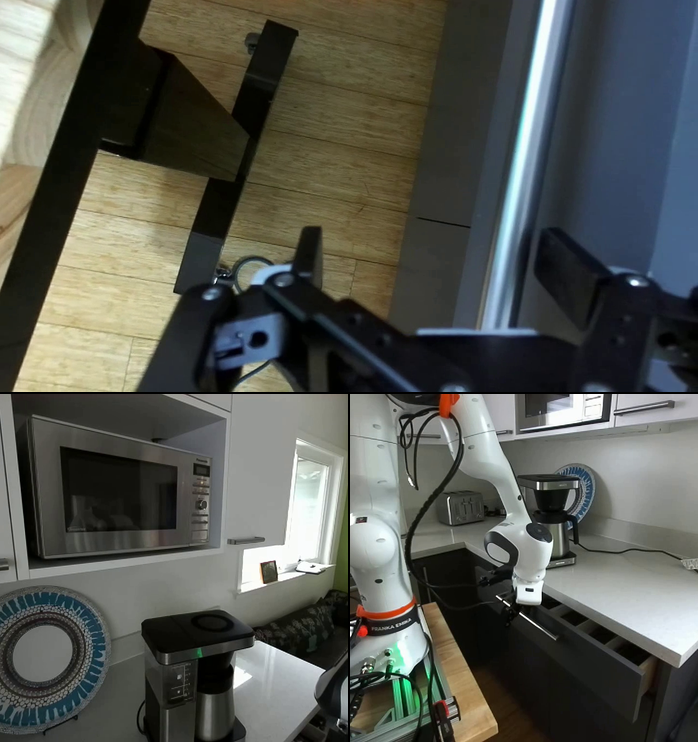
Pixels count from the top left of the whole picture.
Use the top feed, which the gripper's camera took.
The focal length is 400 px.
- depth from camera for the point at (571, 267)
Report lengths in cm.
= 13.5
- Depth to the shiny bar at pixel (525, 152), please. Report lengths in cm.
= 14.9
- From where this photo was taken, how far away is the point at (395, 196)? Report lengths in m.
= 0.997
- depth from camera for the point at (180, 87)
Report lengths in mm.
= 377
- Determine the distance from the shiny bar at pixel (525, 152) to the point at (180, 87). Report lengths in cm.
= 33.3
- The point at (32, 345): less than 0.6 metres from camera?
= no
